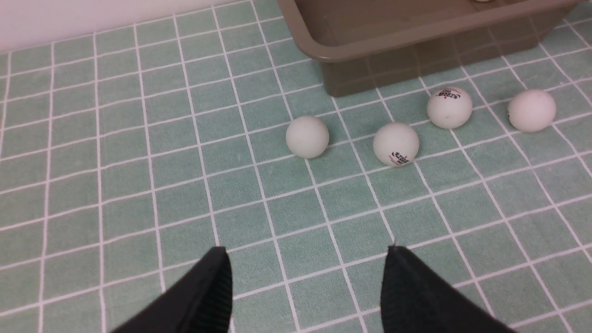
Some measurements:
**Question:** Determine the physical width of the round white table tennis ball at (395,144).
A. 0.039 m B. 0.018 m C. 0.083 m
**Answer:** A

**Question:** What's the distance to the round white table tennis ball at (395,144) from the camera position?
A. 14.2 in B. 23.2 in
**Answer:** A

